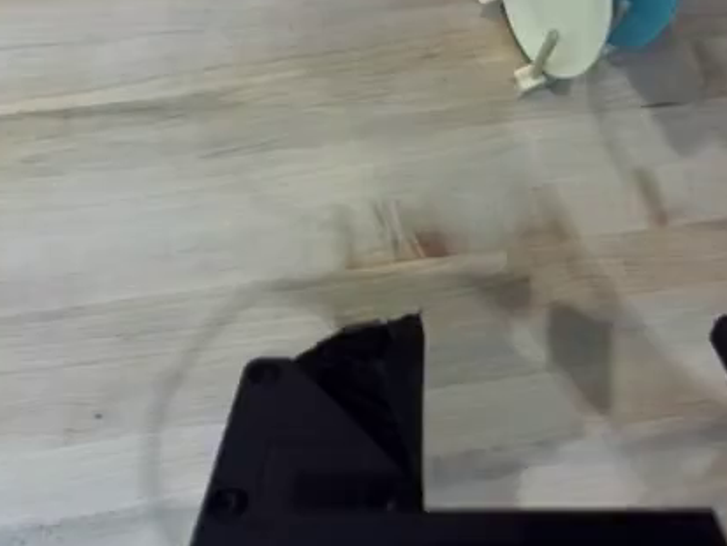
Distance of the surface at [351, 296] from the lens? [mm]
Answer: 452 millimeters
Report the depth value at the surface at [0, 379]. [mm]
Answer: 452 millimeters
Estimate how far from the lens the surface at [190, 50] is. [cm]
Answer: 47.1 centimeters
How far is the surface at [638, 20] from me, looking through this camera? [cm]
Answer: 40.3 centimeters
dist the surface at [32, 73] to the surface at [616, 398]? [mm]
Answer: 470 millimeters
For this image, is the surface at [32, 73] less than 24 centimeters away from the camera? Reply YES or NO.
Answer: NO
